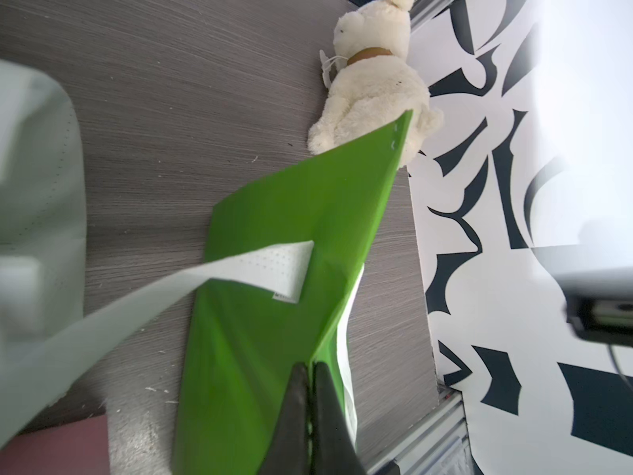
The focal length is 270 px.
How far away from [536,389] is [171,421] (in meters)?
0.540

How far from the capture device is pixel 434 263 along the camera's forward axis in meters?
0.581

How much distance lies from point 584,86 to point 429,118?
0.849 feet

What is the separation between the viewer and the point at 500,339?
1.616ft

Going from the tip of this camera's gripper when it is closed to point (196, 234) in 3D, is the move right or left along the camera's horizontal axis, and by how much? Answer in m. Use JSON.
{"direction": "left", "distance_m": 0.121}

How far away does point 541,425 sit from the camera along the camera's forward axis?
0.454 metres

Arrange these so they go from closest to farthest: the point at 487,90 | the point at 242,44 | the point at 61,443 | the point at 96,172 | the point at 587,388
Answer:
1. the point at 61,443
2. the point at 96,172
3. the point at 242,44
4. the point at 587,388
5. the point at 487,90

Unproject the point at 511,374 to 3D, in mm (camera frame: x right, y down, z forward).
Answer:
(336, 222, 482)

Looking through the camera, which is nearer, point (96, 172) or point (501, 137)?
point (96, 172)

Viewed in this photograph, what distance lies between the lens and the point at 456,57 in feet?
1.736

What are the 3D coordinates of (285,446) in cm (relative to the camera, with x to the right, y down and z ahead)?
(-0.7, 4.5, 6.2)

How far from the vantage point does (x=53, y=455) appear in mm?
188

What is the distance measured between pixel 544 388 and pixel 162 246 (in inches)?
23.27

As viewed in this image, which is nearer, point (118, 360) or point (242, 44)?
point (118, 360)

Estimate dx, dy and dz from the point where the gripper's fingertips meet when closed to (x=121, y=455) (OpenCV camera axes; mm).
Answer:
(-160, 123, 123)

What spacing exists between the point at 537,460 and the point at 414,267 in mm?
340

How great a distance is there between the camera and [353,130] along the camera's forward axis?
1.133 feet

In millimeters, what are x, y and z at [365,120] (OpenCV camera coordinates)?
(62, -140, 339)

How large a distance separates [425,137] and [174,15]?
0.327 m

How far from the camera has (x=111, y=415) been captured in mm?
219

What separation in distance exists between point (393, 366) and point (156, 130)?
45.8 centimetres

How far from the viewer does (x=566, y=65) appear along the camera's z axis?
408 mm

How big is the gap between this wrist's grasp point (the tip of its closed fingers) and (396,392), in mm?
420

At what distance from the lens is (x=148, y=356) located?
9.40 inches

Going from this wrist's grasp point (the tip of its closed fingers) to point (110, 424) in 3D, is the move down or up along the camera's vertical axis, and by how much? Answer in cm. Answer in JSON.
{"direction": "down", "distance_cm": 9.8}

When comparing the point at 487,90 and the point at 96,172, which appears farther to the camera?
the point at 487,90

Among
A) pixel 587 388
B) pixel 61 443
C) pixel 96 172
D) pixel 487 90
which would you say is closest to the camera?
pixel 61 443
